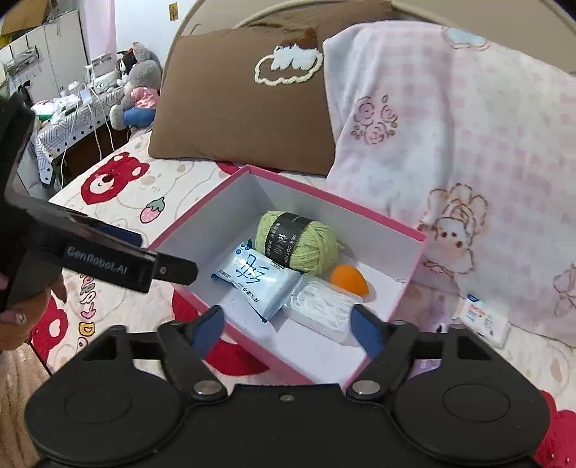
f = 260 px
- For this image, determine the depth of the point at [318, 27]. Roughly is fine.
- 35 centimetres
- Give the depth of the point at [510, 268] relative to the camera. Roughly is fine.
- 26 centimetres
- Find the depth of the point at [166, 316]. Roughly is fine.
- 36 centimetres
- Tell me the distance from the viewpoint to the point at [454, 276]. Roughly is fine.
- 31 centimetres
